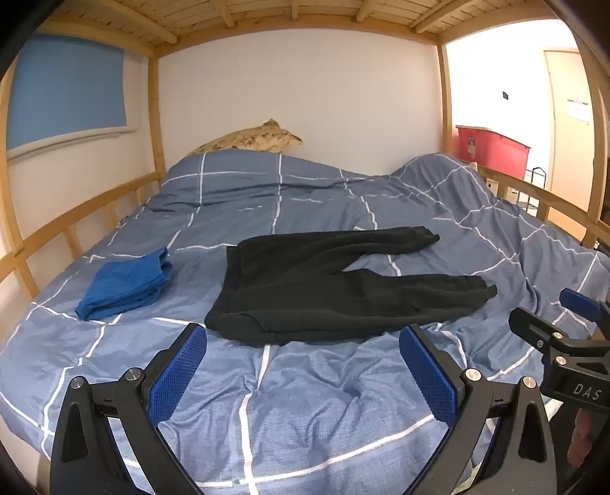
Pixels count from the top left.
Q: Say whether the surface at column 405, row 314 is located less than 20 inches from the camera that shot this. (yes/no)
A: yes
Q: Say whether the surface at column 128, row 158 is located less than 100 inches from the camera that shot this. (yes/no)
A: yes
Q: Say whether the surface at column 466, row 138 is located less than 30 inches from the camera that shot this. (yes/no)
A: no
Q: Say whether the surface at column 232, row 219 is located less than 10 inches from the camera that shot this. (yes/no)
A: no
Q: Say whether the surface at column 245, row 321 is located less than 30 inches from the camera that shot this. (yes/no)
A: yes
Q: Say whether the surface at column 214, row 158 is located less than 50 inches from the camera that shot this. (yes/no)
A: yes
